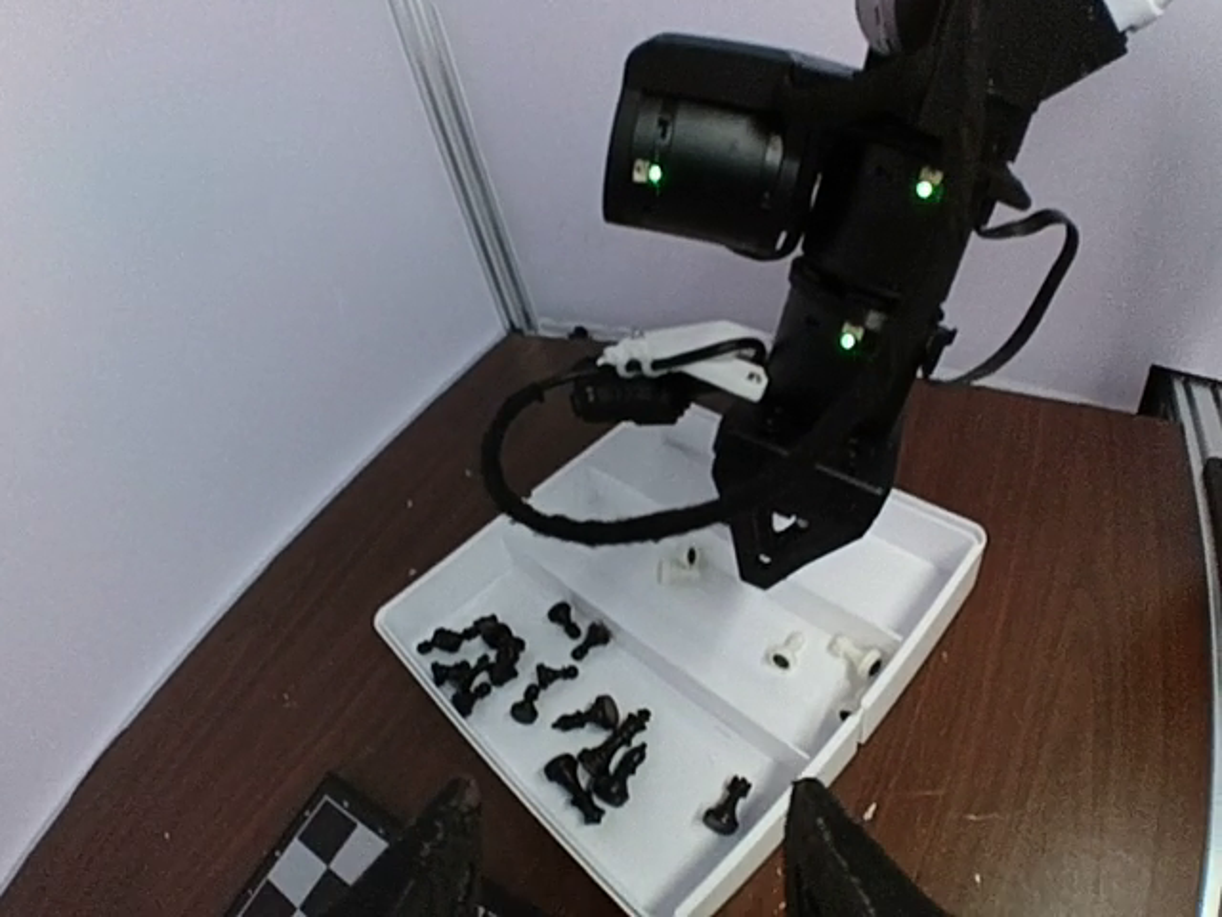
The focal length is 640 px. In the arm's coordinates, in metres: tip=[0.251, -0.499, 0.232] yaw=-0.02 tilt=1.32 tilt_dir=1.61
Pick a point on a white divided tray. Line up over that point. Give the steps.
White divided tray: at (684, 658)
Spot straight below the gripper: below the image
Error right in the image ≈ -0.018 m
Error up in the image ≈ 0.177 m
Image right, in the arm's axes = (cos(yaw), sin(yaw)) = (cos(-0.02), sin(-0.02)) = (1.000, -0.020)
Image up, in the arm's axes = (-sin(yaw), cos(yaw)) = (0.020, 1.000)
Move = error right × image right + error up × image up = -0.018 × (1.000, -0.020) + 0.177 × (0.020, 1.000) = (-0.014, 0.177) m
New position = tip + move = (0.251, -0.499) + (-0.014, 0.177) = (0.237, -0.322) m
Distance to move = √((-0.014)² + 0.177²) = 0.178 m
Lined up before moving (within 0.02 m)? 0.178 ≥ 0.02, so no
